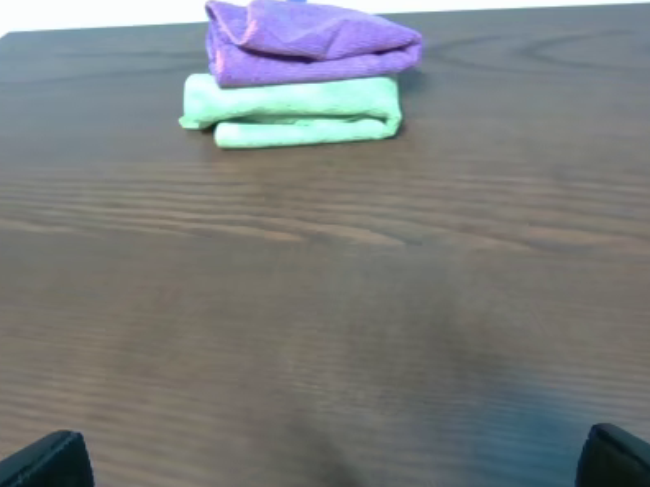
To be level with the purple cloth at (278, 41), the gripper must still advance 0.326m.
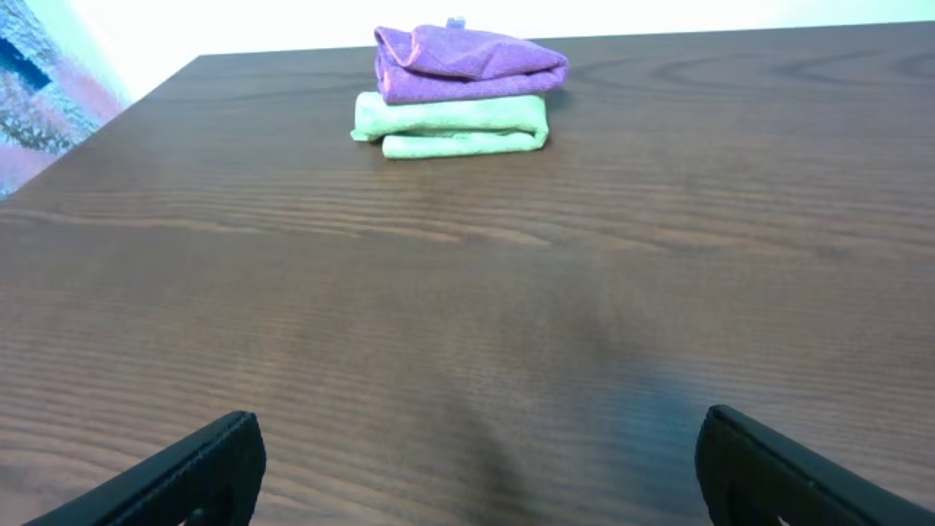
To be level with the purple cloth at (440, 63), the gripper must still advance 0.326m.
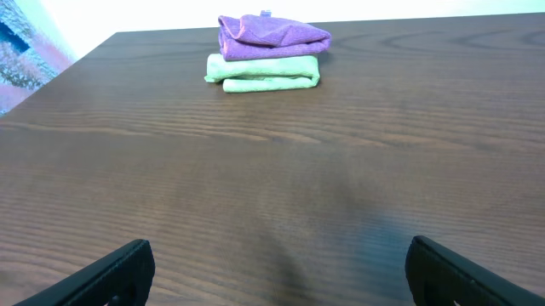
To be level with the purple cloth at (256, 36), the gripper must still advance 0.326m.
